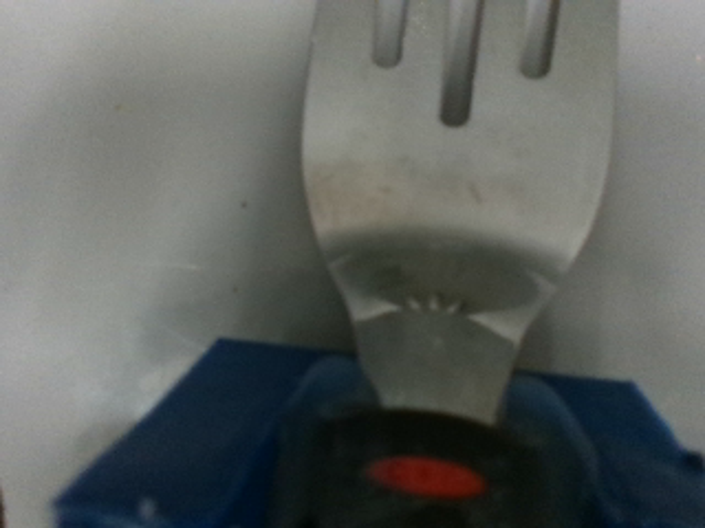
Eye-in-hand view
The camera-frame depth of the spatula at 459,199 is 9 centimeters.
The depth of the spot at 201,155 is 10 centimeters.
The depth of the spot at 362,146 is 9 centimeters.
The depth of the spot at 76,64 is 10 centimeters.
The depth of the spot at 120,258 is 10 centimeters.
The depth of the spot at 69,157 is 10 centimeters.
